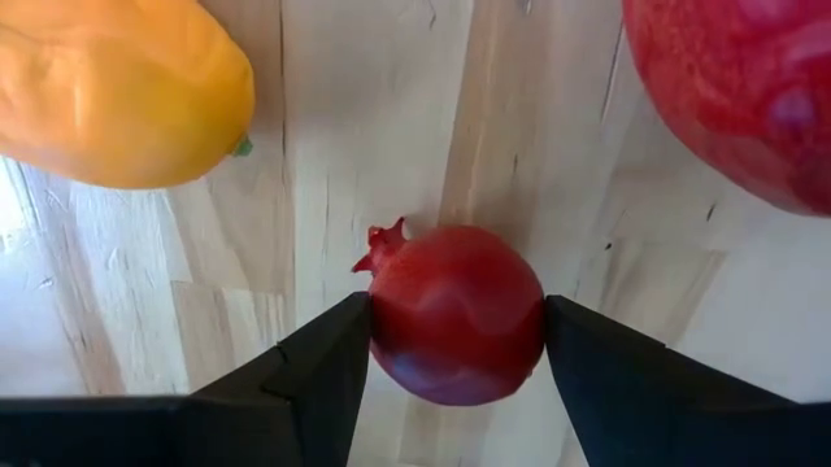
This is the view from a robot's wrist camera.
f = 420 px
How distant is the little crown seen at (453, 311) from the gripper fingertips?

That's about 1.5 cm.

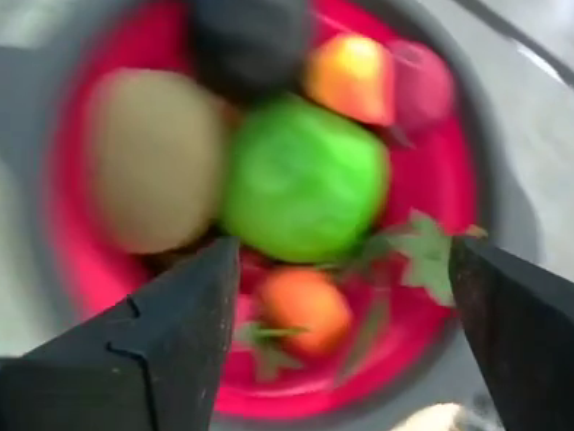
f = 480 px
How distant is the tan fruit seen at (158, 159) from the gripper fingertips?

That's about 9.1 cm.

